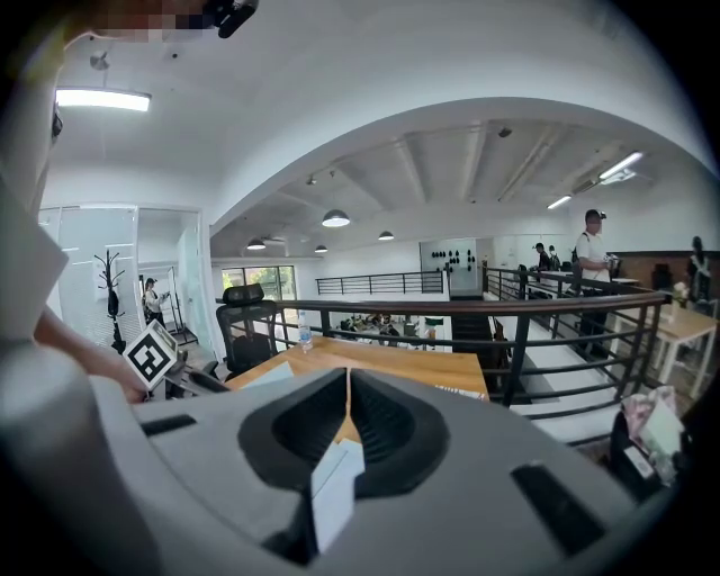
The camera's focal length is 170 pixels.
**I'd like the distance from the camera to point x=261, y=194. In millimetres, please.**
1583 millimetres.

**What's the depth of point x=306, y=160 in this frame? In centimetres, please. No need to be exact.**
118 centimetres.

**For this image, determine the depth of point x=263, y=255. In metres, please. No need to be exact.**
5.67 metres.

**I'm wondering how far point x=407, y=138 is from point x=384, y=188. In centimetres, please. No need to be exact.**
206 centimetres.

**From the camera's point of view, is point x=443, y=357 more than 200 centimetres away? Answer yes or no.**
No.

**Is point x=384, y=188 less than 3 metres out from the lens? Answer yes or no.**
No.

